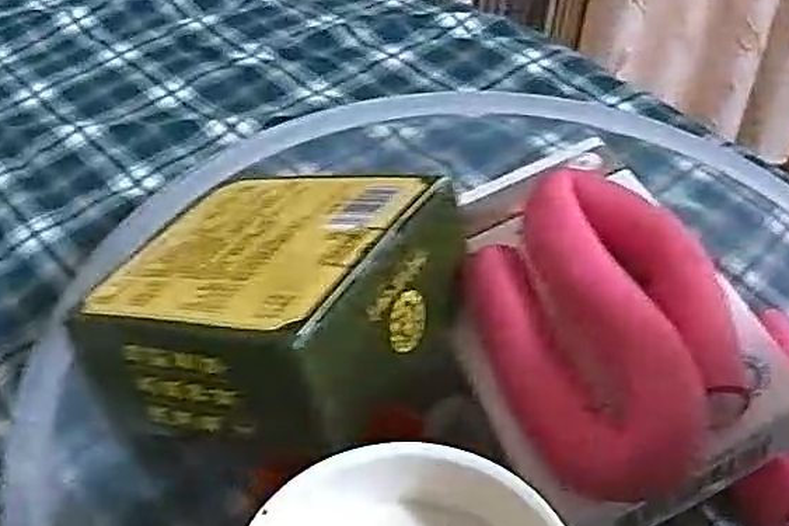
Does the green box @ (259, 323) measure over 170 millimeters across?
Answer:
No
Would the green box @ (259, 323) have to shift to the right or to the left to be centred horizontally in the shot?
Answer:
Right
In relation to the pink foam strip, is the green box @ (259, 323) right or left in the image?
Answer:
Left
